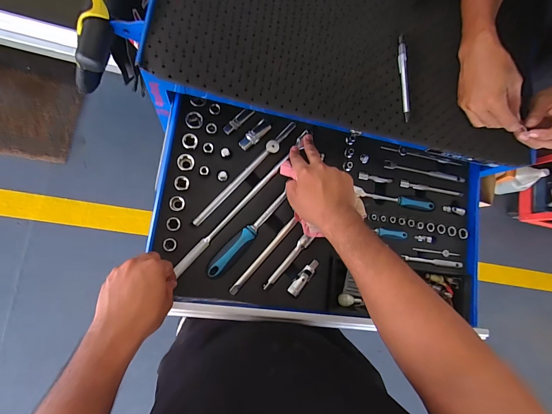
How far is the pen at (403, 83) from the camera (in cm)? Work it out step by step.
Opposite edges: (400, 34), (406, 122)
Physical size across the view ≈ 14.0 cm
Size in pixels = √((406 − 400)² + (122 − 34)²) = 88 px
Focal length ≈ 290 px
Depth = focal length × physical size ÷ size in pixels = 290 × 14.0 ÷ 88 = 46.1 cm
